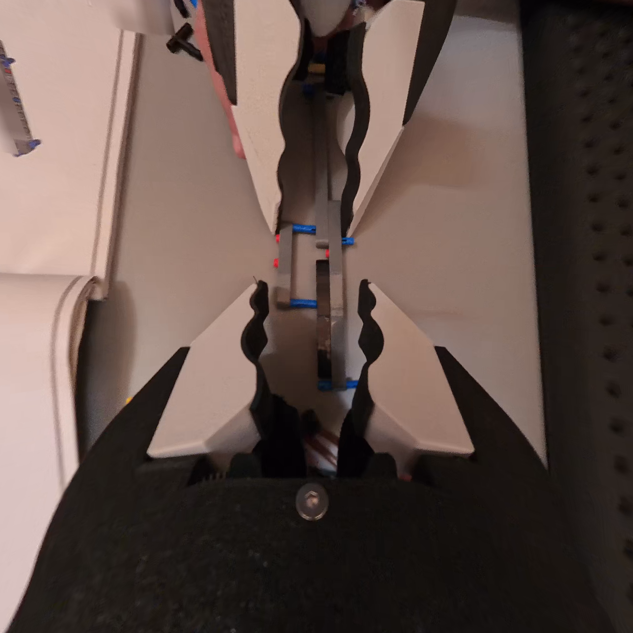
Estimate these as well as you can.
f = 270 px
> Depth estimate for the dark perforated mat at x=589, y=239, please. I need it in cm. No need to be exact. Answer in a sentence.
Seen from the camera, the dark perforated mat at x=589, y=239 lies at a depth of 18 centimetres.
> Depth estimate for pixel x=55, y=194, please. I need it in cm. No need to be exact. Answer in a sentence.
Seen from the camera, pixel x=55, y=194 lies at a depth of 15 centimetres.
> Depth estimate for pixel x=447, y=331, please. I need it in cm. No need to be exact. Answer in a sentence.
Seen from the camera, pixel x=447, y=331 lies at a depth of 17 centimetres.
